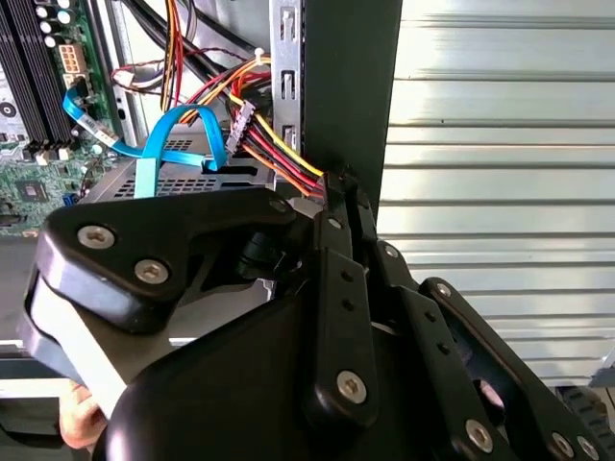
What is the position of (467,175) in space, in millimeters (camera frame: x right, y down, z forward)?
(155, -51, 364)

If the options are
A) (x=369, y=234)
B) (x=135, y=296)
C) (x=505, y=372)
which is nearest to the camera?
(x=135, y=296)

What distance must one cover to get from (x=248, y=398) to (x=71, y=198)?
1.122ft

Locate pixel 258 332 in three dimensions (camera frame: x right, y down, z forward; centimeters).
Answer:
(-1.0, 2.1, 7.7)

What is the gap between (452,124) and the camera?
337 millimetres

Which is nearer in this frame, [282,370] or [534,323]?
[282,370]

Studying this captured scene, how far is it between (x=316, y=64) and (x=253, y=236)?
0.08 metres

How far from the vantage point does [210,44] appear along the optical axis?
290 millimetres

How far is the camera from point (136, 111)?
0.31m

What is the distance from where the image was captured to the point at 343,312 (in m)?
0.08

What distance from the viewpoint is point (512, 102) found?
32.8cm

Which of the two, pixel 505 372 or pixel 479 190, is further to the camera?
pixel 479 190

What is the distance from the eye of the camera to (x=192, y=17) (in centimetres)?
25.9

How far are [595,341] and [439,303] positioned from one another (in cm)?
52.2

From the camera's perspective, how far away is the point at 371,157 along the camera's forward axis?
0.17 meters

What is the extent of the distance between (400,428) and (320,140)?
11.8cm

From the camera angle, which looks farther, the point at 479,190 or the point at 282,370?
the point at 479,190

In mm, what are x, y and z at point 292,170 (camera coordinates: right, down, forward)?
(-6, -25, 165)

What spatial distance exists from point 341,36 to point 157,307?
0.12 m

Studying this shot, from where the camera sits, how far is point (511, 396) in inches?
3.59

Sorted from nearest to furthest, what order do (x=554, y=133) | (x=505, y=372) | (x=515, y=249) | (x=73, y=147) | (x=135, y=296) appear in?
1. (x=135, y=296)
2. (x=505, y=372)
3. (x=73, y=147)
4. (x=554, y=133)
5. (x=515, y=249)

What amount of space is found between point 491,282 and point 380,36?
373mm

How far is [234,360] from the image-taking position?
0.225 ft
